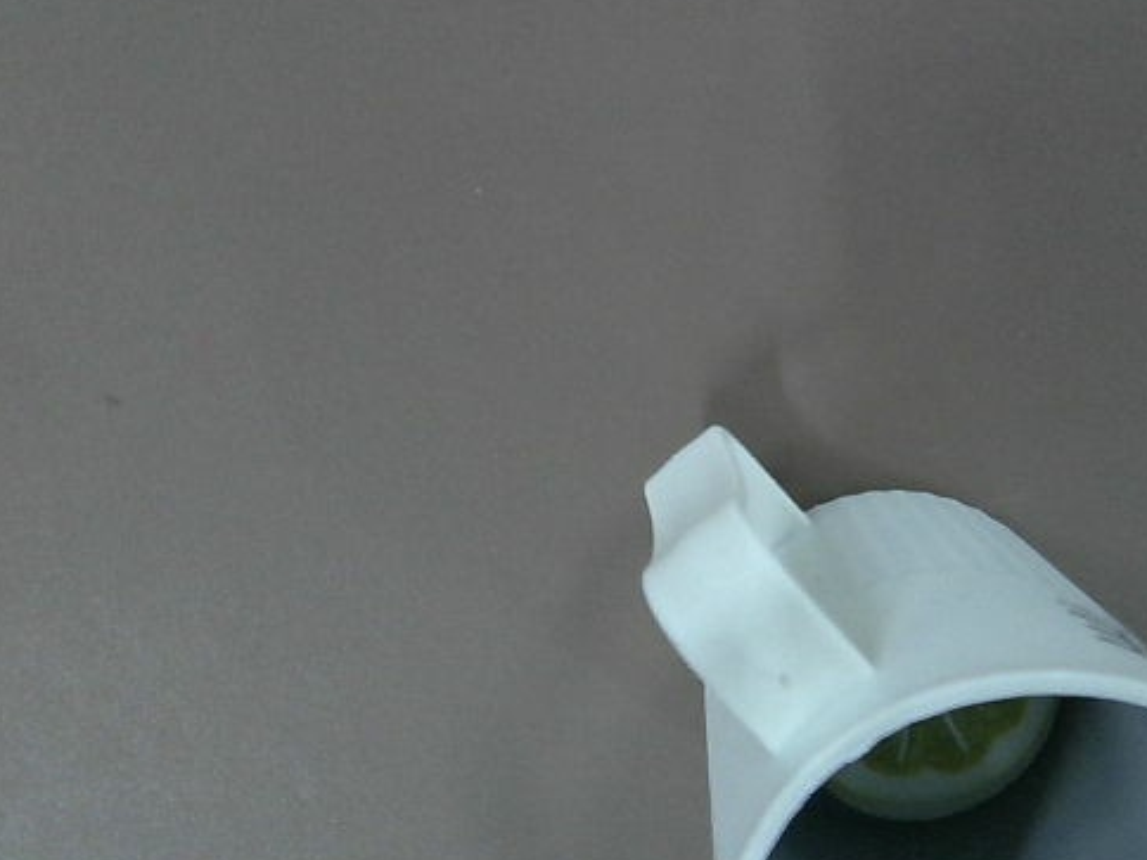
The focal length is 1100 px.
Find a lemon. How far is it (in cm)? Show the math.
Pixel: (953, 747)
Edges: (840, 799), (1048, 733)
Apparent span = √((1048 - 840)² + (799 - 733)²) = 218 px
Actual span ≈ 4.4 cm
Distance from the camera = focal length × actual span / apparent span = 1100 × 4.4 / 218 = 22.2 cm
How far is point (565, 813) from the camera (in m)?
0.244
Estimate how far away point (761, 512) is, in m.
0.169
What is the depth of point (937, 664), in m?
0.143
